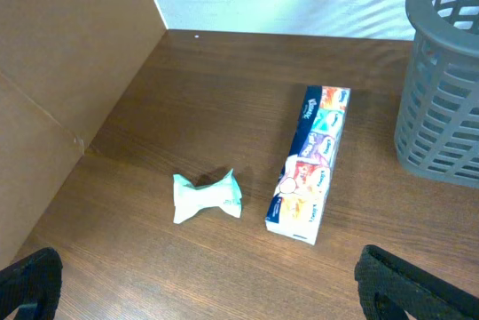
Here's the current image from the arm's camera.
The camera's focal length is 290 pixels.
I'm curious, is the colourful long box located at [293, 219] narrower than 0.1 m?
yes
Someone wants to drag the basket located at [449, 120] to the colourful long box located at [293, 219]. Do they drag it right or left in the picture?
left
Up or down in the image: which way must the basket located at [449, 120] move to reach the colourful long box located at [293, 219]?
down
